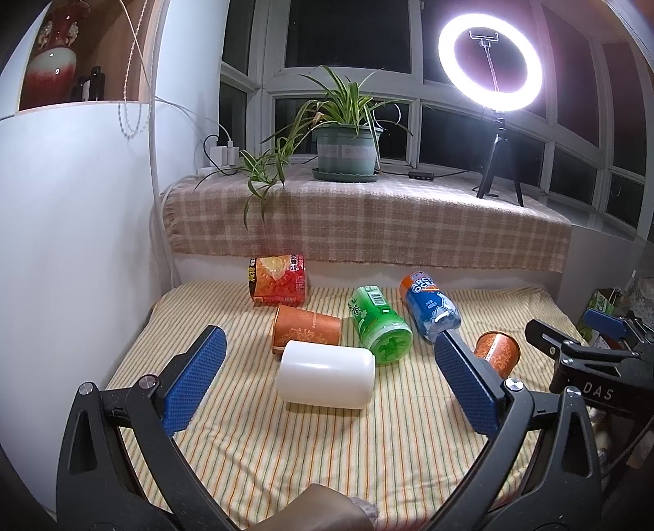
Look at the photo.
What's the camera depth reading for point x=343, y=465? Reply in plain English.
Point x=343, y=465 sits about 189 mm away.

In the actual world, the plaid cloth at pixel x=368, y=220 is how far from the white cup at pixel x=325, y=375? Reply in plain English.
They're about 279 mm apart.

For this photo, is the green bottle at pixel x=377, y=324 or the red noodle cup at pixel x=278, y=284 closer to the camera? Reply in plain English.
Pretty sure it's the green bottle.

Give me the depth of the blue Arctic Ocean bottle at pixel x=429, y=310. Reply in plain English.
The camera is 346 mm from the blue Arctic Ocean bottle at pixel x=429, y=310.

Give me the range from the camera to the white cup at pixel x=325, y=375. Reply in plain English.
Somewhere near 233 mm.

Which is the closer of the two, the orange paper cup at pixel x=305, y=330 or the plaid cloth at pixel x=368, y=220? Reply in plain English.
The orange paper cup, by the look of it.

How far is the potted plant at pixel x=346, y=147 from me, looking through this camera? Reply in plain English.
It's about 468 mm away.

